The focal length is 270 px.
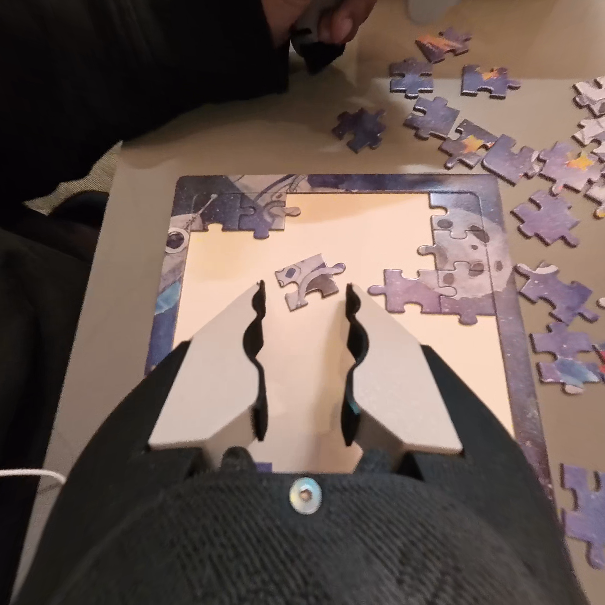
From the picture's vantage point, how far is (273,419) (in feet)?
0.474

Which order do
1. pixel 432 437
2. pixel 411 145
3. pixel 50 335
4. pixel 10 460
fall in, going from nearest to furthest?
pixel 432 437 → pixel 10 460 → pixel 50 335 → pixel 411 145

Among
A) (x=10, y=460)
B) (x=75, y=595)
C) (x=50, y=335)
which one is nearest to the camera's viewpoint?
(x=75, y=595)

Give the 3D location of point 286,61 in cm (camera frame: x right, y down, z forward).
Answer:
(-1.2, -17.2, 19.9)

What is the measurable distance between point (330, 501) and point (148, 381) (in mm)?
59

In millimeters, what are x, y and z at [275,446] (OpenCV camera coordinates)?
(-14, 77, 141)

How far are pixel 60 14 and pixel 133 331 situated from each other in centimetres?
18.9

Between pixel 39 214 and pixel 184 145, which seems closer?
pixel 184 145

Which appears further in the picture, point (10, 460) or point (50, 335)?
point (50, 335)

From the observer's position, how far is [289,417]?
144 millimetres

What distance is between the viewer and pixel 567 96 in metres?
0.195

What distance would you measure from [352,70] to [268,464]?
280mm

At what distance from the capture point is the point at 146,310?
16.7 centimetres

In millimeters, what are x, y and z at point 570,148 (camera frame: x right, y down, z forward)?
(182, -103, 182)

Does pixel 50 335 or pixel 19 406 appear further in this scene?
pixel 50 335

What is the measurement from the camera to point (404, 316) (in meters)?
0.157

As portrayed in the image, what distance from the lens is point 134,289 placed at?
0.171 m

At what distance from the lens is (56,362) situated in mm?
165

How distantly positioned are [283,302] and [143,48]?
171 mm

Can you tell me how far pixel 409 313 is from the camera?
0.157 meters

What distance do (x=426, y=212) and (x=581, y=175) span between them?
0.344ft

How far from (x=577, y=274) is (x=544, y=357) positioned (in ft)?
0.186

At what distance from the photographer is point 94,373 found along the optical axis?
15.7 cm
